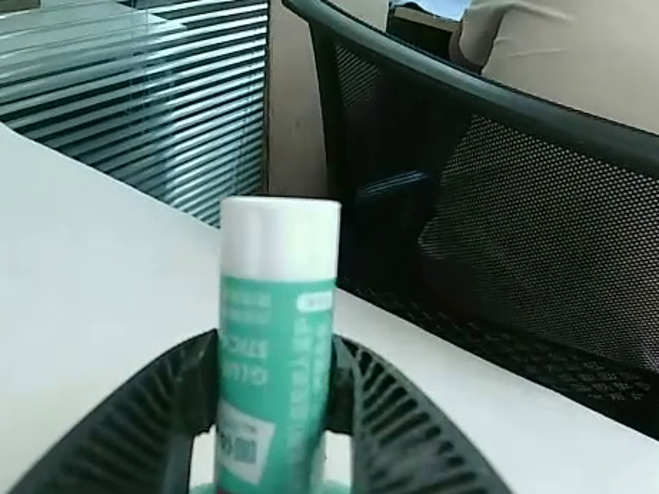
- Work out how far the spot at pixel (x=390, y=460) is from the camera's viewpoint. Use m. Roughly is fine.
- ~0.10 meters.
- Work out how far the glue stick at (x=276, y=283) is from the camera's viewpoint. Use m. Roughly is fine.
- ~0.12 meters.
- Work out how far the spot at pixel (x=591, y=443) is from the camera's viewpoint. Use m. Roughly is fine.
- ~0.44 meters.
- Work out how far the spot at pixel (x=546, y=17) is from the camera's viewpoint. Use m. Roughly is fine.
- ~0.69 meters.
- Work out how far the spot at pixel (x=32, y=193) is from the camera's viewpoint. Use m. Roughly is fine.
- ~0.57 meters.
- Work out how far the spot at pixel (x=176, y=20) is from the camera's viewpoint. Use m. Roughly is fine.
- ~0.92 meters.
